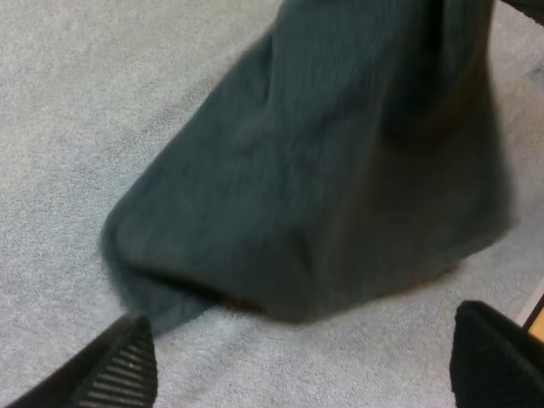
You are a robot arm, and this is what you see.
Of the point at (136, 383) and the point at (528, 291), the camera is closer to the point at (136, 383).
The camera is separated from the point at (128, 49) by 49.1 cm.
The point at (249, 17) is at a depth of 53.4 cm.
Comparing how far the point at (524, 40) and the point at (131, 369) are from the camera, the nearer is the point at (131, 369).
